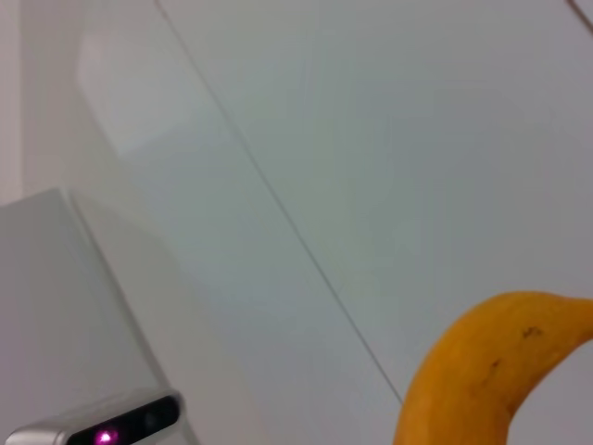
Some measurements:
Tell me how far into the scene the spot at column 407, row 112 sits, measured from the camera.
It's roughly 43.9 centimetres from the lens.
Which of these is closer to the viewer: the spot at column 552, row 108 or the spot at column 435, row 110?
Pretty sure it's the spot at column 552, row 108.
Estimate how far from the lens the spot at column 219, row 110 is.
Roughly 66.2 centimetres.
